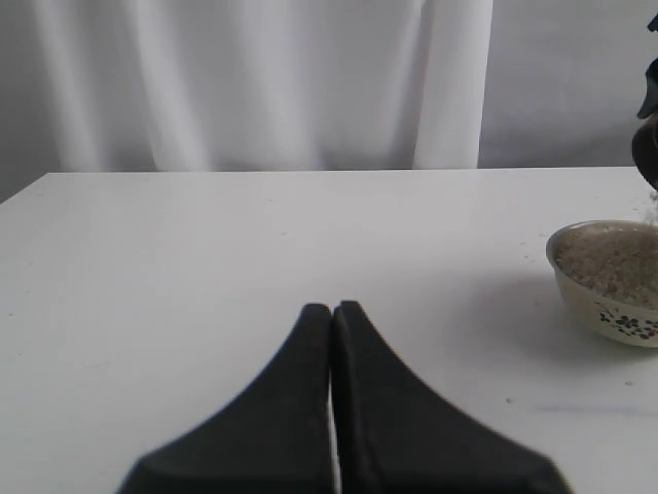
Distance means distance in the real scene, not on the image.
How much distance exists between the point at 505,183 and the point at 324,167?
24.7cm

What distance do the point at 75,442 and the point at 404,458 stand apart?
0.300 metres

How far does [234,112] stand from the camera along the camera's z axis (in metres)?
0.681

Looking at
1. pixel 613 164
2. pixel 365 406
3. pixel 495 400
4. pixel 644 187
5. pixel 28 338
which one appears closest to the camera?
pixel 365 406

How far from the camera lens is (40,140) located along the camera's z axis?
0.707m

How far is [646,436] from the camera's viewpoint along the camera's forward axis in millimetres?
294

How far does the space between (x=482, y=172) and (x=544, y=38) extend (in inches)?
7.15

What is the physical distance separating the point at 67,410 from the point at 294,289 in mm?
187

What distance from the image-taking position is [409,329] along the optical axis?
38.4cm

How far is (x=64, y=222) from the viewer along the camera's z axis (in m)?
0.563

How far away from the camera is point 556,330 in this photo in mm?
380

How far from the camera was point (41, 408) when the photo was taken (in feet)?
1.047

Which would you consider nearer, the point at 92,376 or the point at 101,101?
the point at 92,376

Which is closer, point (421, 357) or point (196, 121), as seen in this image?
point (421, 357)

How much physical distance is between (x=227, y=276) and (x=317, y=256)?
87 millimetres

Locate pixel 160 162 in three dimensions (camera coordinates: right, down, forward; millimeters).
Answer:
(-231, -86, 705)

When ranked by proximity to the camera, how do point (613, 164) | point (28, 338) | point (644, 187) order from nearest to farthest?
point (28, 338) → point (644, 187) → point (613, 164)

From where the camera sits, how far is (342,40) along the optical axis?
64.3 centimetres

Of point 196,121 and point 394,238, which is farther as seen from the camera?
point 196,121

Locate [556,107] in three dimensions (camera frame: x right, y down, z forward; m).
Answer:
(0.310, -0.157, 0.690)

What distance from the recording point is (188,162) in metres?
0.707

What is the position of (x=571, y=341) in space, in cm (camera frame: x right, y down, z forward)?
(17.6, 8.4, 36.8)

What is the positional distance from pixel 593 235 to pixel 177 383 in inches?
13.35
